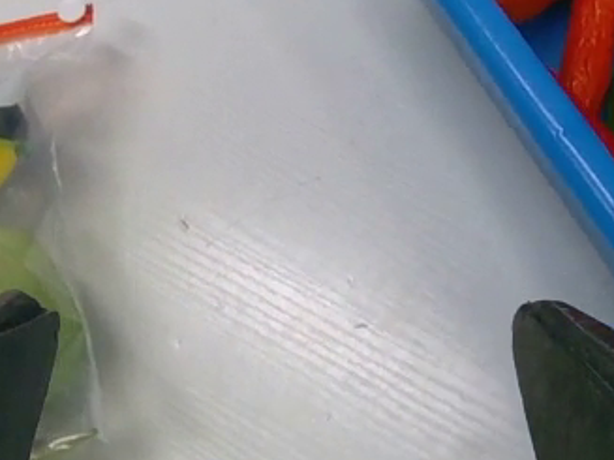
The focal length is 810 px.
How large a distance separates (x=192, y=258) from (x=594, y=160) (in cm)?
21.8

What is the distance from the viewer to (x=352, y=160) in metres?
0.42

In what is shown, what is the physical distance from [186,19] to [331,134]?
11.5cm

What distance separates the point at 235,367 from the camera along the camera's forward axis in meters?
0.40

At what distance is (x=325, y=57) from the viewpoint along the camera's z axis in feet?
1.45

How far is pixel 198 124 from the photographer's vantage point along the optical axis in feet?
1.45

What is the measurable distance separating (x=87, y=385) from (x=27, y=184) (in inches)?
3.93

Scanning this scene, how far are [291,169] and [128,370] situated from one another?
132 millimetres

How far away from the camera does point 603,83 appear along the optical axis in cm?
37.8

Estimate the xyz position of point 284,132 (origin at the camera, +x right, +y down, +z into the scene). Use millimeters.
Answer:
(-12, -52, 431)

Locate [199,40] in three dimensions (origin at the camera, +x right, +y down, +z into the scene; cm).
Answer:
(-6.1, -10.8, 45.8)

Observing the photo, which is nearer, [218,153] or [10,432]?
[10,432]

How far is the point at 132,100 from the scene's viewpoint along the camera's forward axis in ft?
1.49

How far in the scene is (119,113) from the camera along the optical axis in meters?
0.45

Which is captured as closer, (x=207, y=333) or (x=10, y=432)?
(x=10, y=432)

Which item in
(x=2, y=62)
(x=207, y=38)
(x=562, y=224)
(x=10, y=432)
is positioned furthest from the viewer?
(x=207, y=38)

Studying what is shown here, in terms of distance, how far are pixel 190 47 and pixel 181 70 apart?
0.01 m

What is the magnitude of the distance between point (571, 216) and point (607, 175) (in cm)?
12.8

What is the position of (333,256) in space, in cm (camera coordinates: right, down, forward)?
(1.3, 1.3, 40.5)

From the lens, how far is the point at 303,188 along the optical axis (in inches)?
16.50

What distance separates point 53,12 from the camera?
1.441 feet

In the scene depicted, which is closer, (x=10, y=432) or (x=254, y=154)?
(x=10, y=432)

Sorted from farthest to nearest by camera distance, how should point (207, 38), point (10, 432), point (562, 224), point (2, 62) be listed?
point (207, 38) > point (2, 62) > point (562, 224) > point (10, 432)
